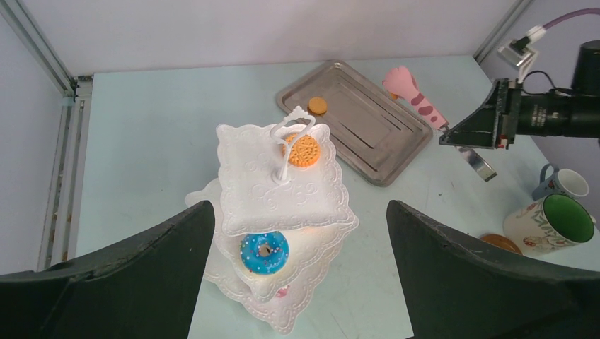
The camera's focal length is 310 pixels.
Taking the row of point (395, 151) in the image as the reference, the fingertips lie below it.
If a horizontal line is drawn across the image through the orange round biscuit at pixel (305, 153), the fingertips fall below it.
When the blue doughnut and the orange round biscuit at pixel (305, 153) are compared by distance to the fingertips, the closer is the orange round biscuit.
